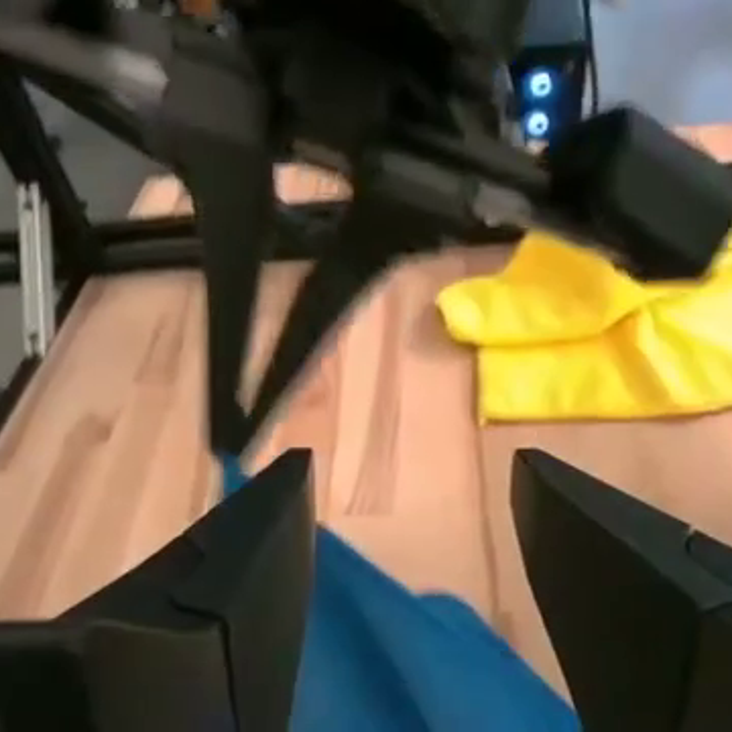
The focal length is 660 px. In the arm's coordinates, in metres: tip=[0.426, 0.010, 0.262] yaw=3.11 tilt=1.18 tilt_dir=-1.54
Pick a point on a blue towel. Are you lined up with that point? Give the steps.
Blue towel: at (407, 669)
Going straight down, the gripper lands: below the picture
Gap right in the picture ≈ -0.025 m
Gap up in the picture ≈ 0.069 m
Picture right, in the arm's axes = (cos(yaw), sin(yaw)) = (cos(3.11), sin(3.11)) = (-1.000, 0.032)
Picture up, in the arm's axes = (-sin(yaw), cos(yaw)) = (-0.032, -1.000)
Move = gap right × picture right + gap up × picture up = -0.025 × (-1.000, 0.032) + 0.069 × (-0.032, -1.000) = (0.023, -0.070) m
New position = tip + move = (0.426, 0.010) + (0.023, -0.070) = (0.449, -0.060) m
Length of the move = √(0.023² + (-0.070)²) = 0.074 m
Lined up (within 0.02 m)? 0.074 ≥ 0.02, so no
